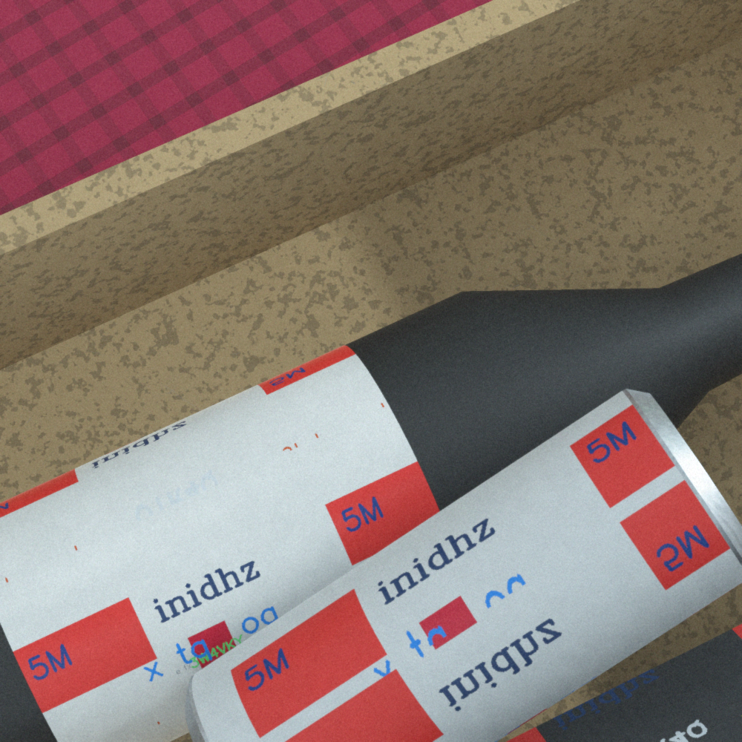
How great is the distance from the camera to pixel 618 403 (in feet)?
1.409

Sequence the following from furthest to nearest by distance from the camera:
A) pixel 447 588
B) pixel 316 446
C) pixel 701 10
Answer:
pixel 701 10 > pixel 316 446 > pixel 447 588

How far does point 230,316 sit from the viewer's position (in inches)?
21.96

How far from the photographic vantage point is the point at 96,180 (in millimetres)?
494

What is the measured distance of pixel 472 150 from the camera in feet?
1.866

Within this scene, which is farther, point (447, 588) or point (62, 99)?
point (62, 99)

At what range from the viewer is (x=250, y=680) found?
0.429m

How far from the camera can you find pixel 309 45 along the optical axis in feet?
1.940

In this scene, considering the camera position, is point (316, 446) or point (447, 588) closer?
point (447, 588)

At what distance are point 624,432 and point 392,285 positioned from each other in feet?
0.508

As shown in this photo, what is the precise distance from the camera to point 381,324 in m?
0.556

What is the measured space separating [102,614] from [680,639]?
0.171 m

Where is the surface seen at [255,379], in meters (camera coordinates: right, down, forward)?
(-0.034, 0.003, 0.551)

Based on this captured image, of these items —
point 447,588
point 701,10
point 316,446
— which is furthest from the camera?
point 701,10

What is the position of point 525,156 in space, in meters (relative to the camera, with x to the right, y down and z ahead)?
(0.048, -0.067, 0.574)

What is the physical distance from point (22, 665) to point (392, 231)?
18.8 cm

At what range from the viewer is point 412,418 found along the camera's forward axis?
46.7 centimetres

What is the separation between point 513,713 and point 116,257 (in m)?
0.180

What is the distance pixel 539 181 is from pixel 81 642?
8.37 inches

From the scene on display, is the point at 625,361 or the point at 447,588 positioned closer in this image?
the point at 447,588

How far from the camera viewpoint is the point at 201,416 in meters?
0.485

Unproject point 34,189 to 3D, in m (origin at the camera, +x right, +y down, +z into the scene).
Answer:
(-0.105, -0.057, 0.576)

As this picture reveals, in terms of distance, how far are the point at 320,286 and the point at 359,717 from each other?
0.580 ft
